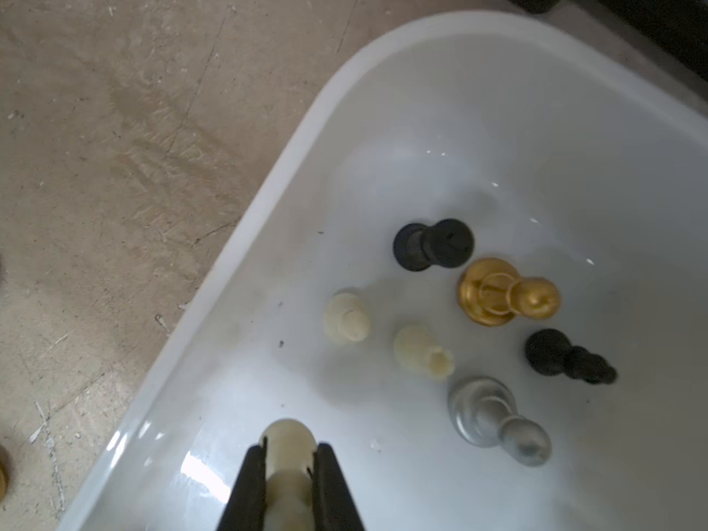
1. In three-dimensional space, how far apart are pixel (x=163, y=476) and pixel (x=291, y=270)? Use centimetres.
The distance is about 9.6 centimeters.
2. Which sits in front relative to the camera, pixel (x=16, y=19) or pixel (x=552, y=61)?
Pixel (x=552, y=61) is the nearer one.
3. What distance separates pixel (x=188, y=26) from pixel (x=552, y=61)? Use centimetres.
Somewhere around 14.0 centimeters.
